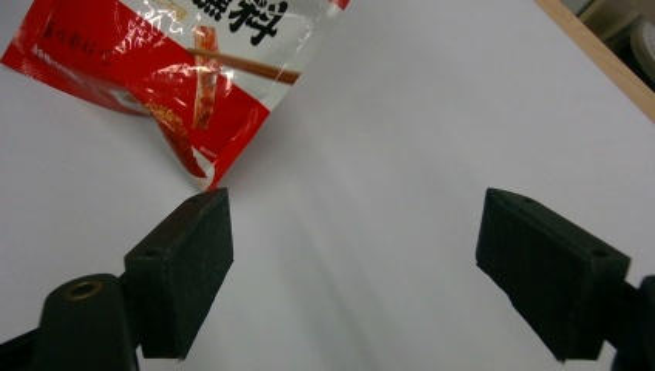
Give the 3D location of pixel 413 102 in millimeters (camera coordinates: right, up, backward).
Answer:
(65, 62, -251)

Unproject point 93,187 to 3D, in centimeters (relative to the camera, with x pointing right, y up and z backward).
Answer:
(-12.1, -0.1, -17.3)

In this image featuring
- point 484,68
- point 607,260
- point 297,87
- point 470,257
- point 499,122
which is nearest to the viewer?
point 607,260

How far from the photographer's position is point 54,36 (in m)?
0.176

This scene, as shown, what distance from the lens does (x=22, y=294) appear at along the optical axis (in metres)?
0.147

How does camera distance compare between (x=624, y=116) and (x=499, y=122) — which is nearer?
(x=499, y=122)

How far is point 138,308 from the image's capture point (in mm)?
65

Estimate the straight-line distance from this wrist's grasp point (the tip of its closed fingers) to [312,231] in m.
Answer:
0.081

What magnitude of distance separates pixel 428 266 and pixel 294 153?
0.105m

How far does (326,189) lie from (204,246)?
12.8cm

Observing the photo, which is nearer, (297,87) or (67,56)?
(67,56)

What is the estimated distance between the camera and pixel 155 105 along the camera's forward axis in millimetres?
169

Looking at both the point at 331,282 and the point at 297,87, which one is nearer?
the point at 331,282

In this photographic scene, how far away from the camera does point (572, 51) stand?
329mm

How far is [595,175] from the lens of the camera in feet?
0.854

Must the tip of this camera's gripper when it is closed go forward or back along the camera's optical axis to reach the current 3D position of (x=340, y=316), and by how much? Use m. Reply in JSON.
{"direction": "forward", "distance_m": 0.060}

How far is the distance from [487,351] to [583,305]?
13.9 cm

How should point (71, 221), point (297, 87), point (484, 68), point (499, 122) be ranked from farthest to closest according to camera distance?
point (484, 68), point (499, 122), point (297, 87), point (71, 221)

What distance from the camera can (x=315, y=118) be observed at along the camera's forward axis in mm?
224

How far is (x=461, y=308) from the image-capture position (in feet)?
0.620

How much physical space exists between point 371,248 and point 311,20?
0.125 m

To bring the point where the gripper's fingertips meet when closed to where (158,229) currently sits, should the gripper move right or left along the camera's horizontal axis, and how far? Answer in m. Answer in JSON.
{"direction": "left", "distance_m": 0.046}

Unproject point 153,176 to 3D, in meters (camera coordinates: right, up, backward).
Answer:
(-0.094, 0.004, -0.183)

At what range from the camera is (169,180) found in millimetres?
184

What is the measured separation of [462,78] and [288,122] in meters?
0.156

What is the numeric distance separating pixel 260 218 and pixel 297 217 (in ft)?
0.068

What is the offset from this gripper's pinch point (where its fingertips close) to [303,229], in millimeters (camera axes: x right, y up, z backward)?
(-22, -18, -76)
